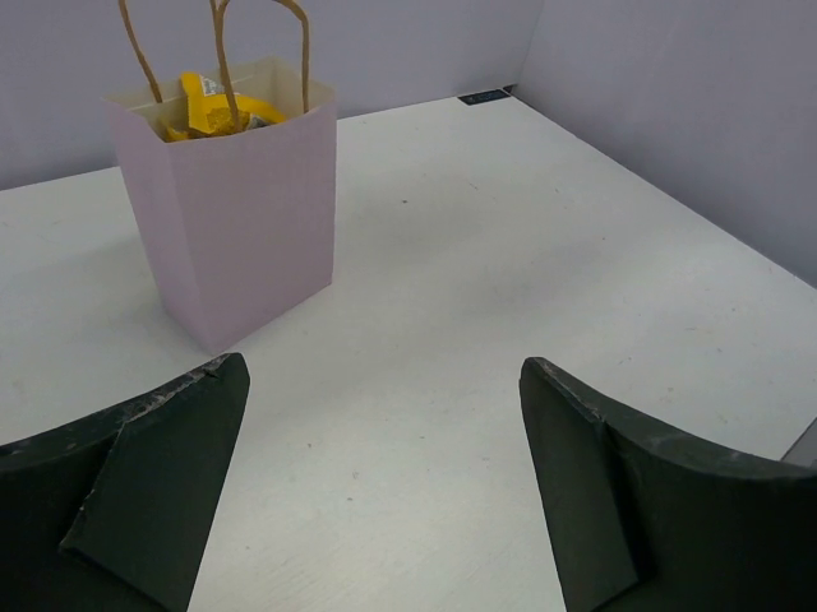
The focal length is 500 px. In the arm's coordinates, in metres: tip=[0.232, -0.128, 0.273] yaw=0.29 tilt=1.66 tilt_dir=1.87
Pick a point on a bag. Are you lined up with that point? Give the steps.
Bag: at (236, 217)
Going straight down, the gripper lands at: (335, 605)
Offset right in the picture ≈ -0.103 m
Offset up in the picture ≈ 0.223 m
Picture right, in the arm's axes = (cos(yaw), sin(yaw)) = (cos(0.29), sin(0.29)) = (0.958, 0.286)
Picture up, in the arm's axes = (-sin(yaw), cos(yaw)) = (-0.286, 0.958)
Move = offset right × picture right + offset up × picture up = -0.103 × (0.958, 0.286) + 0.223 × (-0.286, 0.958) = (-0.162, 0.184) m
Target = tip + move = (0.232, -0.128) + (-0.162, 0.184) = (0.070, 0.056) m
Distance to move = √((-0.162)² + 0.184²) = 0.245 m
Lined up (within 0.02 m)? 0.245 ≥ 0.02, so no
